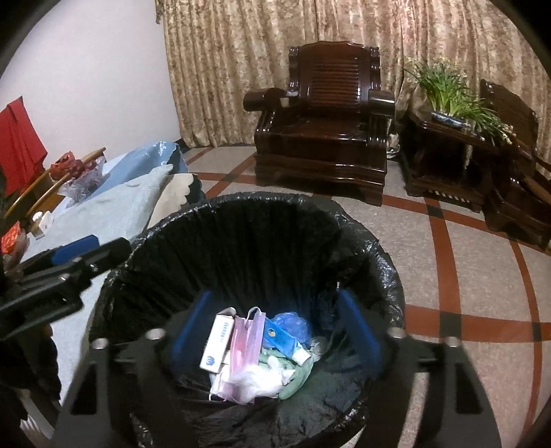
The distance from the camera to the spot at pixel 247,149 is 78.8 in.
The bin @ 372,248 sits 8.2 in from the camera.
The z-distance from the camera to the spot at pixel 350,117 is 52.0 in.
The spot at pixel 283,57 lies at a distance from the bin @ 372,248 of about 76.2 in.
Looking through the camera, the spot at pixel 420,304 is about 25.3 in away.
The spot at pixel 420,304 and the spot at pixel 265,155 are 44.7 in apart.
Seen from the camera, the spot at pixel 394,214 lies at a depth of 40.7 in.
